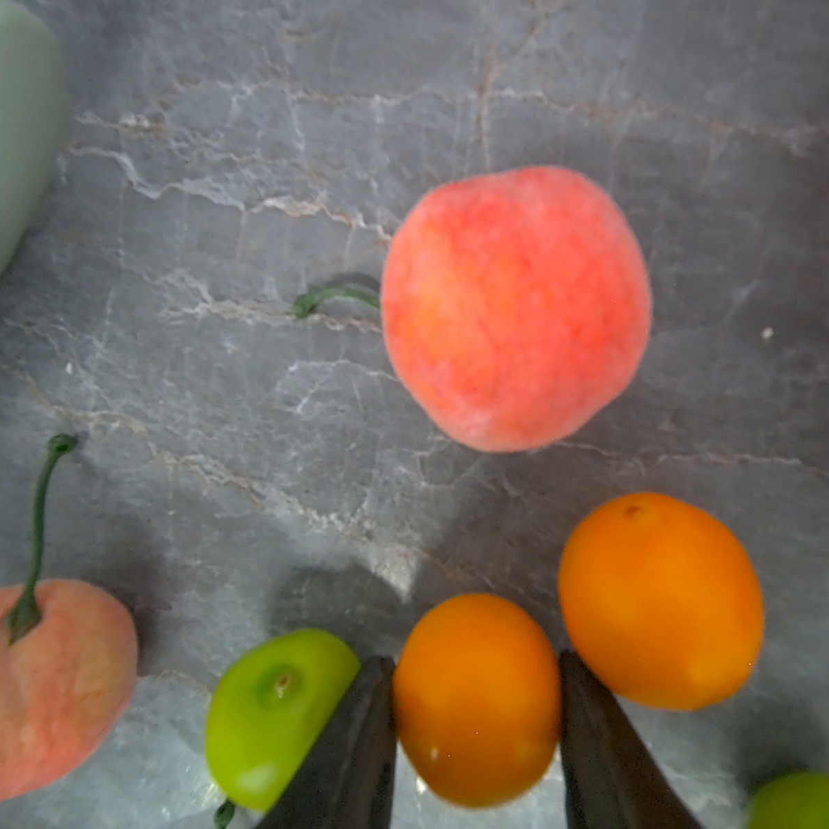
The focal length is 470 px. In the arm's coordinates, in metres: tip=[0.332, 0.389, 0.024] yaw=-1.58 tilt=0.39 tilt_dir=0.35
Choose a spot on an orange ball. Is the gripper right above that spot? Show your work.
Orange ball: at (476, 724)
Going straight down, the gripper lands at: (469, 678)
Offset right in the image ≈ 0.004 m
Offset up in the image ≈ 0.004 m
Image right, in the arm's axes = (cos(yaw), sin(yaw)) = (cos(-1.58), sin(-1.58)) = (-0.009, -1.000)
Image up, in the arm's axes = (-sin(yaw), cos(yaw)) = (1.000, -0.009)
Move = offset right × image right + offset up × image up = 0.004 × (-0.009, -1.000) + 0.004 × (1.000, -0.009) = (0.004, -0.004) m
New position = tip + move = (0.332, 0.389) + (0.004, -0.004) = (0.336, 0.385) m
Length of the move = √(0.004² + (-0.004)²) = 0.006 m
Lined up (within 0.02 m)? 0.006 < 0.02, so yes
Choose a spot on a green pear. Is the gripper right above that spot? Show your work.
Green pear: at (270, 710)
Going straight down, the gripper lands at: (469, 678)
Offset right in the image ≈ -0.036 m
Offset up in the image ≈ -0.001 m
Image right, in the arm's axes = (cos(yaw), sin(yaw)) = (cos(-1.58), sin(-1.58)) = (-0.009, -1.000)
Image up, in the arm's axes = (-sin(yaw), cos(yaw)) = (1.000, -0.009)
Move = offset right × image right + offset up × image up = -0.036 × (-0.009, -1.000) + (-0.001) × (1.000, -0.009) = (-0.001, 0.036) m
New position = tip + move = (0.332, 0.389) + (-0.001, 0.036) = (0.331, 0.425) m
Length of the move = √((-0.001)² + 0.036²) = 0.036 m
Lined up (within 0.02 m)? 0.036 ≥ 0.02, so no
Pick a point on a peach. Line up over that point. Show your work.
Peach: at (515, 308)
Going straight down, the gripper lands at: (469, 678)
Offset right in the image ≈ 0.010 m
Offset up in the image ≈ 0.065 m
Image right, in the arm's axes = (cos(yaw), sin(yaw)) = (cos(-1.58), sin(-1.58)) = (-0.009, -1.000)
Image up, in the arm's axes = (-sin(yaw), cos(yaw)) = (1.000, -0.009)
Move = offset right × image right + offset up × image up = 0.010 × (-0.009, -1.000) + 0.065 × (1.000, -0.009) = (0.065, -0.011) m
New position = tip + move = (0.332, 0.389) + (0.065, -0.011) = (0.397, 0.378) m
Length of the move = √(0.065² + (-0.011)²) = 0.066 m
Lined up before the move (within 0.02 m)? 0.066 ≥ 0.02, so no
